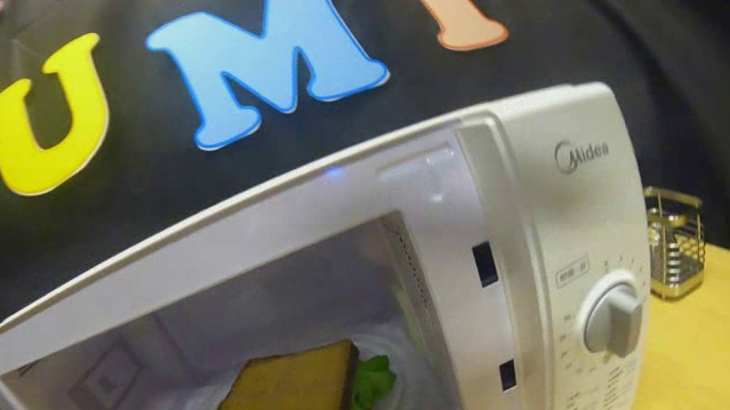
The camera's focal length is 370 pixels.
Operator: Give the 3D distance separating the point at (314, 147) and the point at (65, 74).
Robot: Approximately 49.8 centimetres
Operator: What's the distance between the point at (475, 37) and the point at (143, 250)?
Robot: Approximately 65.3 centimetres
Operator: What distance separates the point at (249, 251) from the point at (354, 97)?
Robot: Approximately 46.4 centimetres
